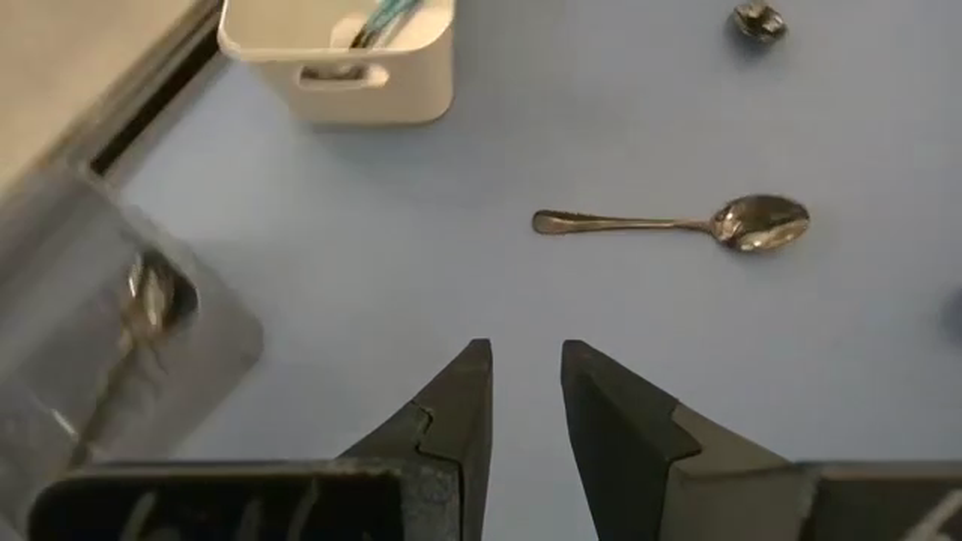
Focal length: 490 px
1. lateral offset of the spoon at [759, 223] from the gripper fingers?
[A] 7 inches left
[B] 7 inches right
B
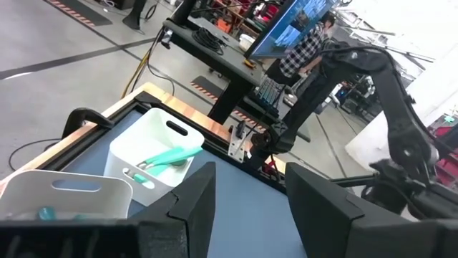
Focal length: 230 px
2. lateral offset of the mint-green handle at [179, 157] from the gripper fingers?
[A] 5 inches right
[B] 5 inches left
B
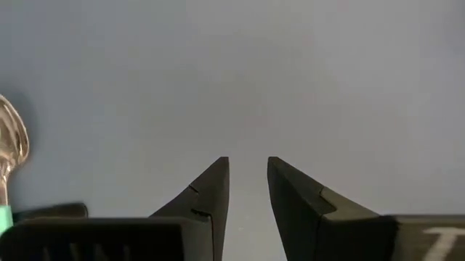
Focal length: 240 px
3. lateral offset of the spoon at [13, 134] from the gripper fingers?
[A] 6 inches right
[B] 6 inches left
B
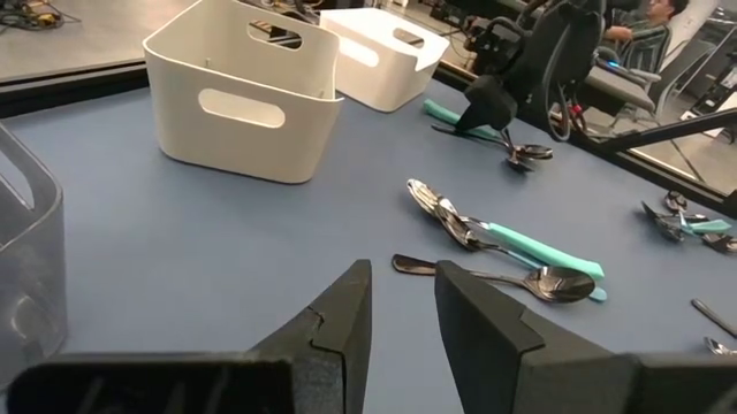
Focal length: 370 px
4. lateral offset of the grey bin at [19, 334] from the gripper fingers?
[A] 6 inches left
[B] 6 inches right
A
